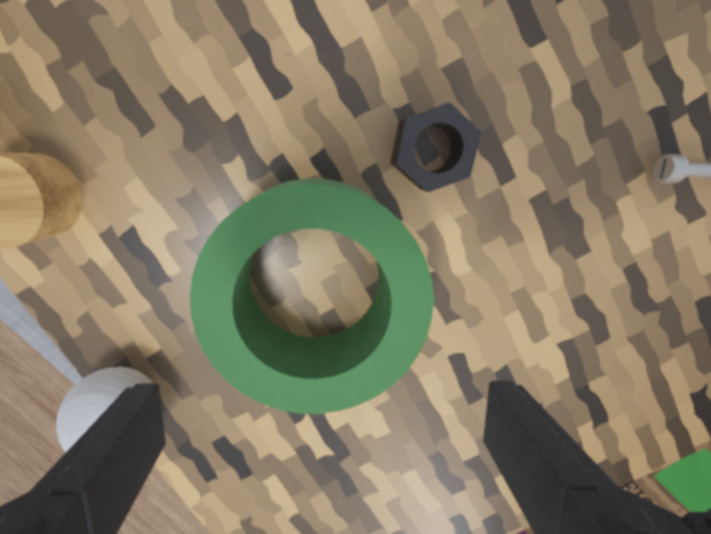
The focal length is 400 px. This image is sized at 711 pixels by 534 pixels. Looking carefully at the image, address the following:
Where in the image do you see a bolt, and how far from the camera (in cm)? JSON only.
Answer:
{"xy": [680, 168], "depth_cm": 22.2}

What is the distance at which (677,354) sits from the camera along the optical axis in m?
0.271

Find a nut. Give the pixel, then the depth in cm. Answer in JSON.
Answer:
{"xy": [458, 152], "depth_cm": 21.1}

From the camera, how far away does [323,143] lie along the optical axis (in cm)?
21.8

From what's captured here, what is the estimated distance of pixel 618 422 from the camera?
281mm

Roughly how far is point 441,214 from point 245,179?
0.369ft

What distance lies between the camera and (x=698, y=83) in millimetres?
226

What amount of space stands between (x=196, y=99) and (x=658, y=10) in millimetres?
242

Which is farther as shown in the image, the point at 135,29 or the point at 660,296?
the point at 660,296

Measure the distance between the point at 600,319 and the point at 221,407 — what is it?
0.797ft

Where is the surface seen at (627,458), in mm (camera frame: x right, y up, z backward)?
(182, -129, -290)

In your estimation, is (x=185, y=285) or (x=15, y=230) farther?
(x=185, y=285)

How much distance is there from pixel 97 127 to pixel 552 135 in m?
0.246

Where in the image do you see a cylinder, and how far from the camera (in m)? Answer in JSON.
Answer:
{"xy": [12, 198], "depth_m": 0.181}

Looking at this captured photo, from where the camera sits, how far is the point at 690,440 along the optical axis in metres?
0.289

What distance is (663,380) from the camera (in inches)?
10.84

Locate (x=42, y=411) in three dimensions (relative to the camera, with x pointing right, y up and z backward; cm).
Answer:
(-94.7, -43.5, -116.6)

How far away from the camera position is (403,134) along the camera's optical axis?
0.201 metres

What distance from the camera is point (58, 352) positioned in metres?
0.238

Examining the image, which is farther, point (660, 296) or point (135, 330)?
point (660, 296)
